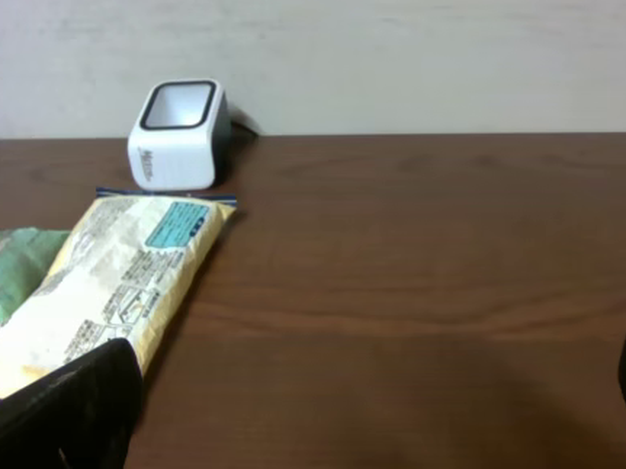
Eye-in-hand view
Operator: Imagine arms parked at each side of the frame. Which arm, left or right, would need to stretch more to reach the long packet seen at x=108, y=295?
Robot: Right.
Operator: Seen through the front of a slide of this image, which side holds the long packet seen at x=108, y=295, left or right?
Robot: Left.
